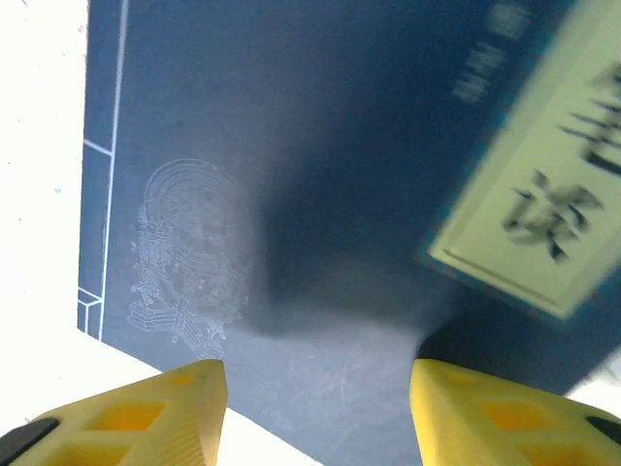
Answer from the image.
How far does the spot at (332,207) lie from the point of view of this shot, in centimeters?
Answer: 8.2 cm from the camera.
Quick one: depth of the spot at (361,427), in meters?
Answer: Maybe 0.109 m.
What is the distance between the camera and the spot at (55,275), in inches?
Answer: The depth is 5.2 in.
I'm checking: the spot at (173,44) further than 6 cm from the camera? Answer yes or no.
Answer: yes
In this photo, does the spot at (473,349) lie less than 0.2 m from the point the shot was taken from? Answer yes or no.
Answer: yes
